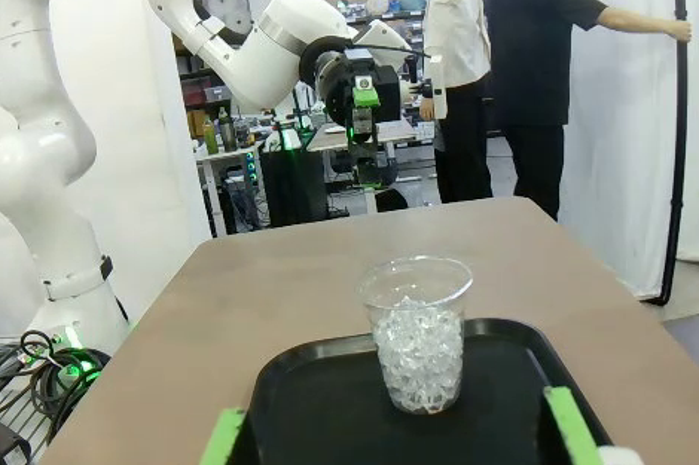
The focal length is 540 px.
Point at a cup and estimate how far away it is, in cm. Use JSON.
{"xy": [418, 333], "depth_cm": 37.2}
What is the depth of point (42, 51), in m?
0.660
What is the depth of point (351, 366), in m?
0.479
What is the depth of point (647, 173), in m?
2.023
